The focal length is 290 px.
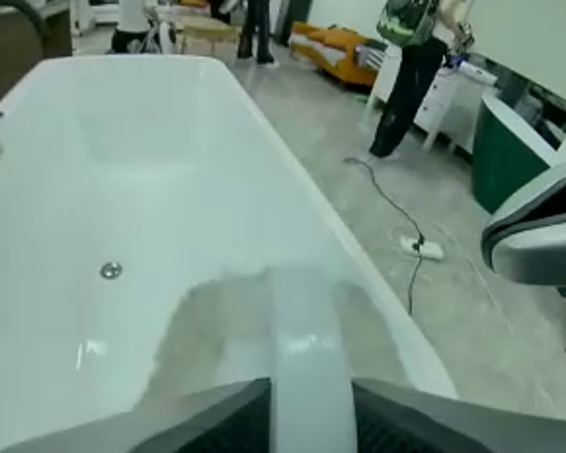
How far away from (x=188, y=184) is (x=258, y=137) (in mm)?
542

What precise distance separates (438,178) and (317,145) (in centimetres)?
97.4

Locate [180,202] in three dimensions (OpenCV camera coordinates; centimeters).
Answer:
(-38.5, -9.3, 107.9)

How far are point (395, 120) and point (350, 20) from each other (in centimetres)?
266.1

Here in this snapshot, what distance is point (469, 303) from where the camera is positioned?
3.971 ft

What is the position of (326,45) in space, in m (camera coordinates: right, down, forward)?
(0.508, -2.167, 3.204)

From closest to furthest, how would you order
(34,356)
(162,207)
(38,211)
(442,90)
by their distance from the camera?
1. (34,356)
2. (38,211)
3. (162,207)
4. (442,90)

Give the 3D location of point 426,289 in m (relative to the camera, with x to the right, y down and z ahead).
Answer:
(0.643, 0.284, 1.221)

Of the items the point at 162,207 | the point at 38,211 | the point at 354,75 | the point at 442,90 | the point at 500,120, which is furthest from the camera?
the point at 354,75

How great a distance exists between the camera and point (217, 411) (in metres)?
0.082

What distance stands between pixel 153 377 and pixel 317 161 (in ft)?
5.067

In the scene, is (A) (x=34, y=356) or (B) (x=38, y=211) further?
(B) (x=38, y=211)

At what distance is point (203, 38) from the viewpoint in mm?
2657

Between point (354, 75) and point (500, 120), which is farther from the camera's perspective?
point (354, 75)

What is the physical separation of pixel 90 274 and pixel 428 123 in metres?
2.738

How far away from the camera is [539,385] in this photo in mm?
931

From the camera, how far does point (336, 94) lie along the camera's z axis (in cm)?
302.2

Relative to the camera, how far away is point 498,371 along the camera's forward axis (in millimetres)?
961

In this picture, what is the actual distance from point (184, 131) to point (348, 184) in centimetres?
98.4

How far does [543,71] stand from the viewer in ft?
5.979

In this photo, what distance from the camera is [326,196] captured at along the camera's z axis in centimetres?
158.7

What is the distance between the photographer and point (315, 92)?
2.934 metres

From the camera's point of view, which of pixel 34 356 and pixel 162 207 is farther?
pixel 162 207
